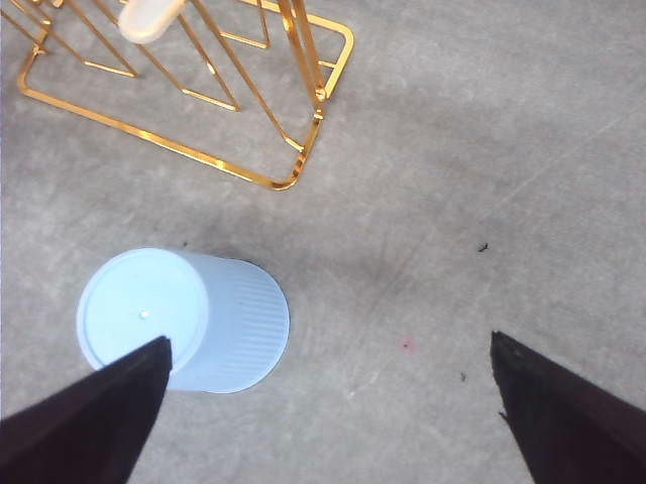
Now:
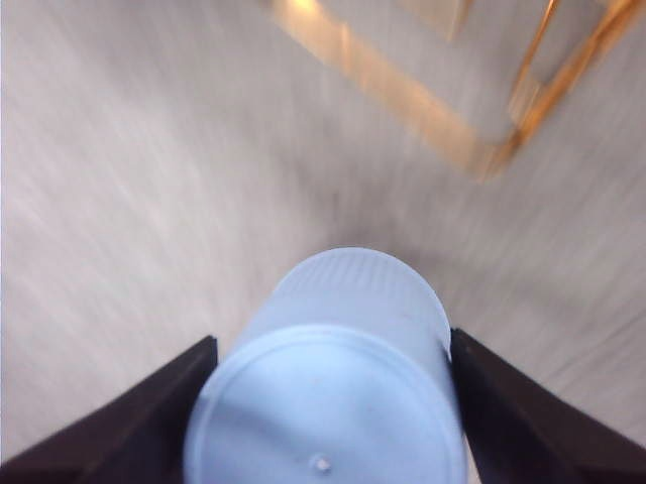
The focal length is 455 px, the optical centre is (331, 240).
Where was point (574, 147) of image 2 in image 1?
[336, 150]
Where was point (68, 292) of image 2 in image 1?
out of view
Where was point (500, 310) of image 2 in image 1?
[320, 274]
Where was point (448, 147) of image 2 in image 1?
[253, 172]
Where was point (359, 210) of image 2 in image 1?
[202, 233]
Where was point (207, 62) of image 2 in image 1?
[69, 162]
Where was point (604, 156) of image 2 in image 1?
[357, 150]
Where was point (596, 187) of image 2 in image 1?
[358, 171]
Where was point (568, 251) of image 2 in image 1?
[354, 218]
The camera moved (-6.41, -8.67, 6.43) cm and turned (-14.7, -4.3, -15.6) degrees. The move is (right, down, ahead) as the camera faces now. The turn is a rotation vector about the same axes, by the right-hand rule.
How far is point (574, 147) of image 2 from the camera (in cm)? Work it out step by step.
Same point in image 1: (336, 150)
Lens distortion: small
Corrected for the turn = (336, 150) rotated by (14.7, 4.3, 15.6) degrees = (415, 30)
Parallax in x = 415 - 574 = -159 px
Pixels from centre = 415 - 331 = 84 px
Depth = (focal length * move right - pixels from centre * move ahead) / parallax = (455 * (-6.41) - 84 * 6.43) / (-159) = (-2916.55 - 540.12) / (-159) = -3456.67 / (-159) = 21.7 cm
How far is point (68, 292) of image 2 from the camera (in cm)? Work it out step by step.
Same point in image 1: out of view, so can't triangulate
Estimated depth ~ 25.7 cm
